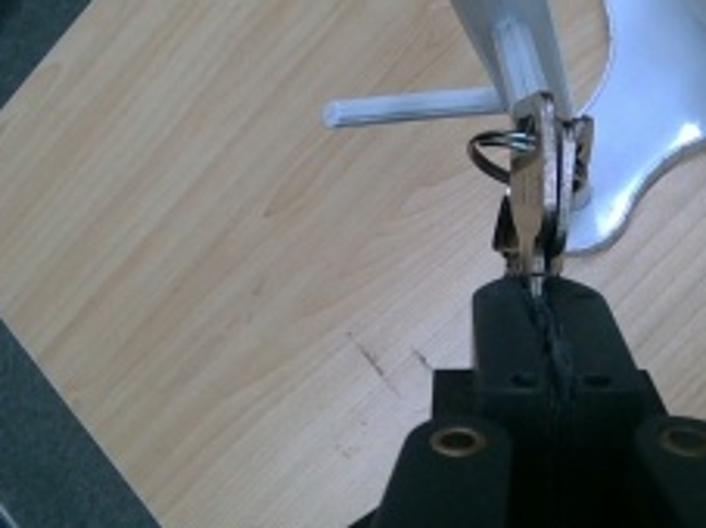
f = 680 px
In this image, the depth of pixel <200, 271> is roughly 39 cm.
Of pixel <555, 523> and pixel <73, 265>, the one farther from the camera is pixel <73, 265>.
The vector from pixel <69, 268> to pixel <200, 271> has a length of 9 cm.
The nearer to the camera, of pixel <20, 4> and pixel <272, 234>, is pixel <272, 234>.
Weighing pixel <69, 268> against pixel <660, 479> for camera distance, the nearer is pixel <660, 479>.
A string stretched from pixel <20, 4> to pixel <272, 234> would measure 117 cm.
